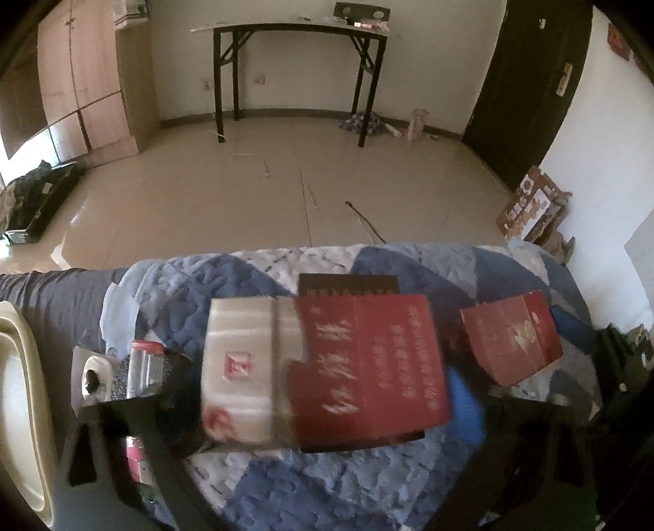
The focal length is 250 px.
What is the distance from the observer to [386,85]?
4.552ft

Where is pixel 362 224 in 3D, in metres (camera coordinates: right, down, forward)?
(0.156, -0.166, 0.969)

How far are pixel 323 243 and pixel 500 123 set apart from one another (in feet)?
5.41

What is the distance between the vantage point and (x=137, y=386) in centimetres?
9.2

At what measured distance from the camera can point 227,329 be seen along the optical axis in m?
0.08

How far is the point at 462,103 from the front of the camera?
4.805 feet

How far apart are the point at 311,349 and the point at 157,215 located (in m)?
1.08

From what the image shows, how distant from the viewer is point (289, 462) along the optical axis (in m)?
0.12

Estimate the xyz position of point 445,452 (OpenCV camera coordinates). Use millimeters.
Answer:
(92, 139, 131)

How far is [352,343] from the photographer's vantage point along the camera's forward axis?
8.0 centimetres

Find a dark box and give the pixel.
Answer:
(347, 284)

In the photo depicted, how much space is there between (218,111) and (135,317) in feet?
4.42

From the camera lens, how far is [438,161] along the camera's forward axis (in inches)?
55.72

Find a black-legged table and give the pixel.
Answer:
(294, 28)

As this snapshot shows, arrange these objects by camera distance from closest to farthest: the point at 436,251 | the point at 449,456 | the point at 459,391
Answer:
the point at 459,391
the point at 449,456
the point at 436,251

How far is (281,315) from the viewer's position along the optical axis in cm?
8.5

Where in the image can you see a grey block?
[91,378]

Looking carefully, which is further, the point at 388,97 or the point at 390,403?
the point at 388,97

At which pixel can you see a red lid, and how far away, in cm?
(148, 347), 10.5 cm

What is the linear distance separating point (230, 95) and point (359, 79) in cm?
87.2

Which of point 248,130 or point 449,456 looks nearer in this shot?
point 449,456
